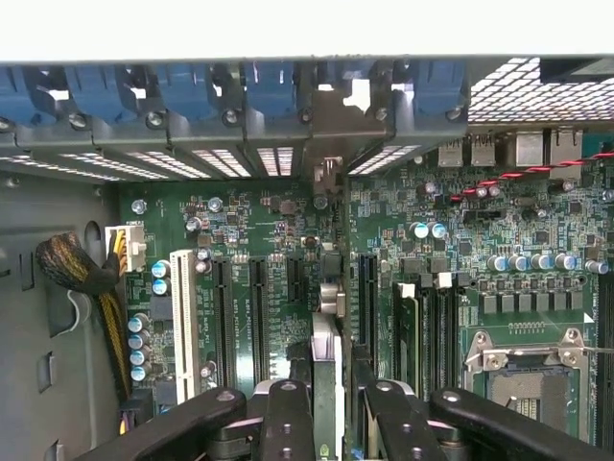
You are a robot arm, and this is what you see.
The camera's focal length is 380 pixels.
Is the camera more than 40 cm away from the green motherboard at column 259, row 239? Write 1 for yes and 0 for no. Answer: 0
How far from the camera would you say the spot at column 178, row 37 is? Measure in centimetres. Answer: 6.0 cm from the camera.
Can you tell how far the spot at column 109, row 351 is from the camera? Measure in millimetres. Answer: Estimated at 203 mm.
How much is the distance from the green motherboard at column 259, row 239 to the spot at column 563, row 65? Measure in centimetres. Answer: ~16.0 cm
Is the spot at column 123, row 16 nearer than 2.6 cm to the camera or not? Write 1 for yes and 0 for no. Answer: 0
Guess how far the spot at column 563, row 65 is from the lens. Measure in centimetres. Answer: About 8.1 cm.
